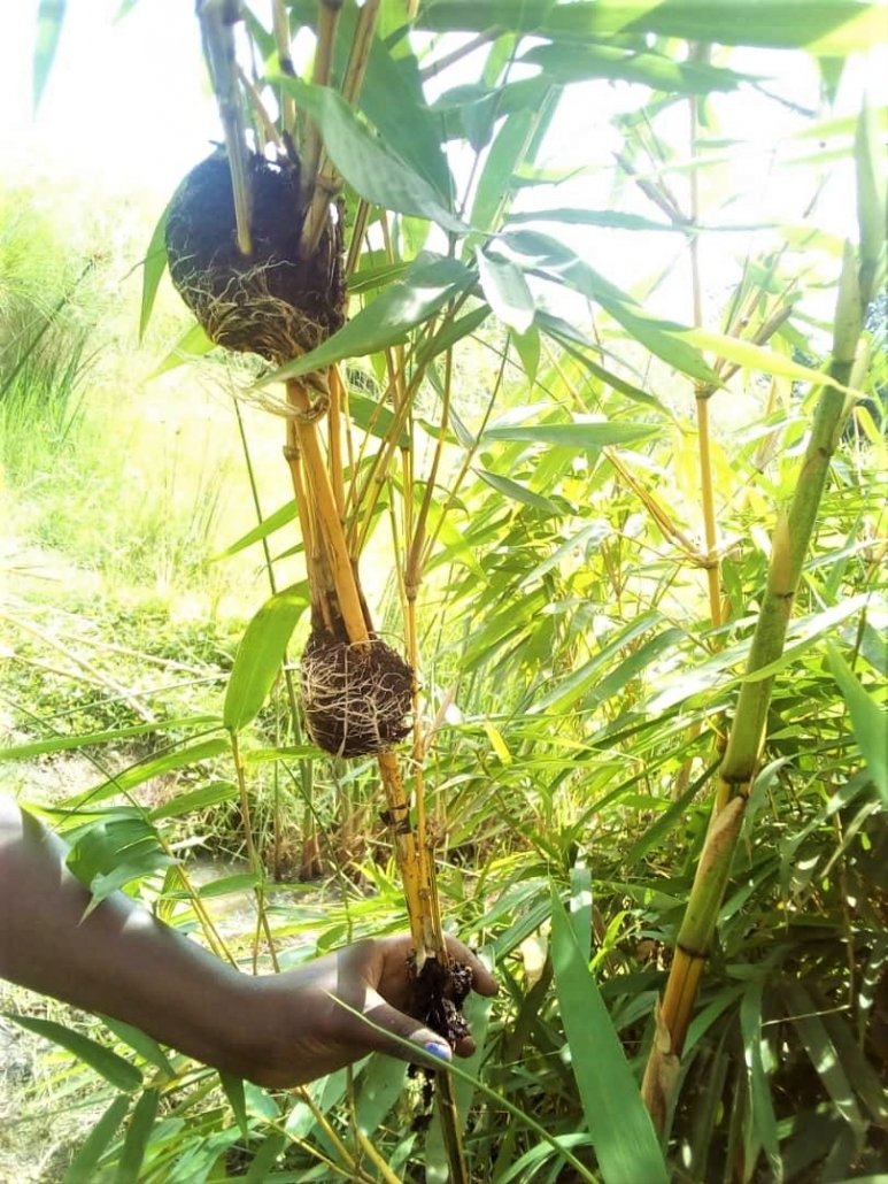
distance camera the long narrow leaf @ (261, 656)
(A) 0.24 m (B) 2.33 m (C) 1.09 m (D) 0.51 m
(C) 1.09 m
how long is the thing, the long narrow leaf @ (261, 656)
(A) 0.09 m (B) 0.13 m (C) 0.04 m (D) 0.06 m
(B) 0.13 m
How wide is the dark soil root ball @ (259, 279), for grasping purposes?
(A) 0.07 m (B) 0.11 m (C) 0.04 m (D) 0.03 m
(B) 0.11 m
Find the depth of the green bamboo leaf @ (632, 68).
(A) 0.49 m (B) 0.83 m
(B) 0.83 m
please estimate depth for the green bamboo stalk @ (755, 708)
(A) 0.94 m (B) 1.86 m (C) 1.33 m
(A) 0.94 m
